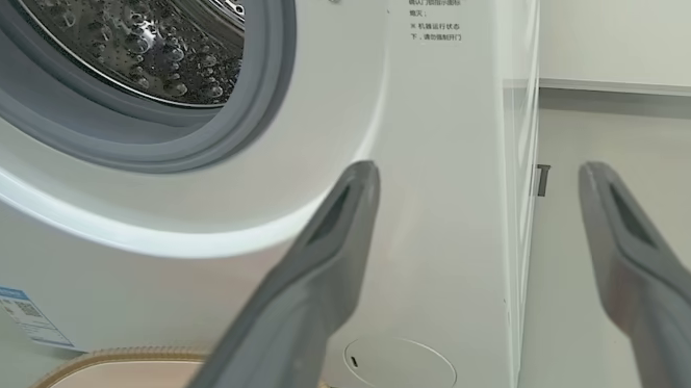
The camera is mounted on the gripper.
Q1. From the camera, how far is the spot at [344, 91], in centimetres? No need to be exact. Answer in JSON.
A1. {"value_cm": 32}

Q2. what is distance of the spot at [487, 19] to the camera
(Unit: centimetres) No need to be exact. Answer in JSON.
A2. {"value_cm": 24}

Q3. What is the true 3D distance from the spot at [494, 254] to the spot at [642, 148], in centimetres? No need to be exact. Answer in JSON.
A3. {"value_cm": 58}

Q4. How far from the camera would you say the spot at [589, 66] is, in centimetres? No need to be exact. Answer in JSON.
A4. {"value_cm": 81}

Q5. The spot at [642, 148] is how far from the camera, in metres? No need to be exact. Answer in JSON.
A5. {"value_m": 0.78}

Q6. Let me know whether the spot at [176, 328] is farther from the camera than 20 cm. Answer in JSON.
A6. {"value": true}

